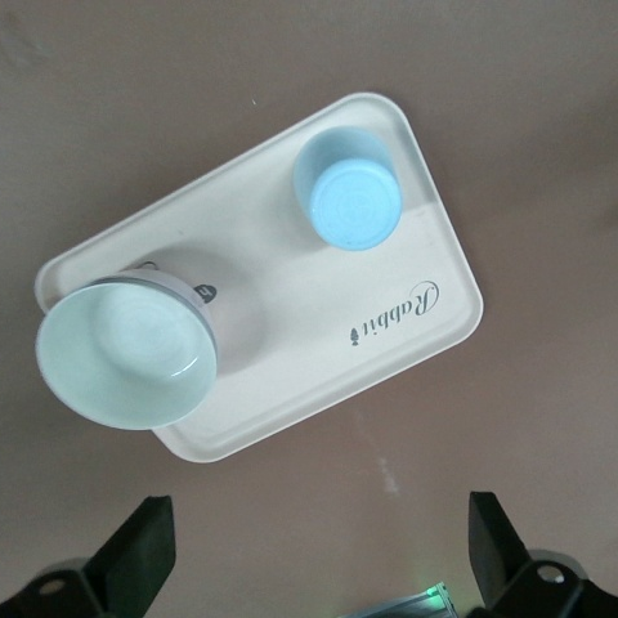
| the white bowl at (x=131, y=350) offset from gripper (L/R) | left 16.7 cm |
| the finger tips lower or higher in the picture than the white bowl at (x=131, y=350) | lower |
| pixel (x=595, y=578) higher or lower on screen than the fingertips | lower |
